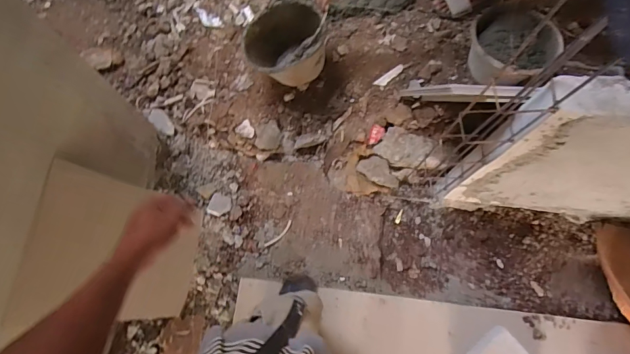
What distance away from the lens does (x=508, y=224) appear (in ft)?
4.411

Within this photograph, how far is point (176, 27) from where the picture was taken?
1.507 m

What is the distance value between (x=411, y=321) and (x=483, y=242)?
1.244 ft

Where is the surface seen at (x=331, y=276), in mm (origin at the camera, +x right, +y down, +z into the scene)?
(55, 324, 1309)

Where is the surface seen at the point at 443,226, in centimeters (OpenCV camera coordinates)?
(45.6, 17.6, 141.2)

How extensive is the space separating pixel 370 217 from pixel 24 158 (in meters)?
0.968

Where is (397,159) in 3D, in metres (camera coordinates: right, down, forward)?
(0.292, -0.063, 1.393)

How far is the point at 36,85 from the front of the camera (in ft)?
2.747

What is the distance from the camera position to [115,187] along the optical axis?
118.2 cm

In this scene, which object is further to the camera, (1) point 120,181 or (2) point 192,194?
(2) point 192,194

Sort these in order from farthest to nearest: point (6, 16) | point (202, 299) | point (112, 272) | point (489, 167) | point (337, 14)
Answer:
1. point (337, 14)
2. point (202, 299)
3. point (489, 167)
4. point (6, 16)
5. point (112, 272)

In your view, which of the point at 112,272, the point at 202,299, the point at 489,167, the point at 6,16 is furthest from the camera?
the point at 202,299

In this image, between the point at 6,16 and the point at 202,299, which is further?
the point at 202,299

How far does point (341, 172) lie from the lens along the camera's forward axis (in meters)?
1.417

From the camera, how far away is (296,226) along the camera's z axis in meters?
1.396

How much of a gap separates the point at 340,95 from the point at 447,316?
0.809 m

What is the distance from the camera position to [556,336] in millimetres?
1227

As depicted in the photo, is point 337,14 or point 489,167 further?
point 337,14

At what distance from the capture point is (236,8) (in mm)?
1497

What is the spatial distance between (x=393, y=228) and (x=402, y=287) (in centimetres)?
20.4

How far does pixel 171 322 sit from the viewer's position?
1298mm

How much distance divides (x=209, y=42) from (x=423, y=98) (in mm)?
804

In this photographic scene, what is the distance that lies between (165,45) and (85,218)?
0.720 m
